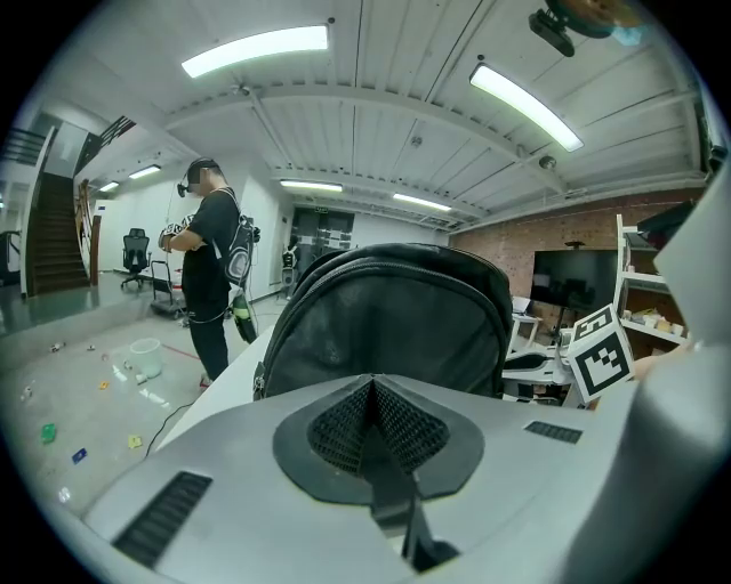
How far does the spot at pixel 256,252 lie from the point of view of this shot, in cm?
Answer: It's 297.7 centimetres away.
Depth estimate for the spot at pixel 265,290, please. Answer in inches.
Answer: Approximately 140.9 inches.
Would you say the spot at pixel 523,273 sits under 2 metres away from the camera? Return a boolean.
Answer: false
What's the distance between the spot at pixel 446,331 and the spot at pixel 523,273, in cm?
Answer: I'd say 343.1 centimetres.
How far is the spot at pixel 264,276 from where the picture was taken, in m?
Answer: Around 3.434 metres.
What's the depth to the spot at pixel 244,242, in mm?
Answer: Around 822 millimetres.
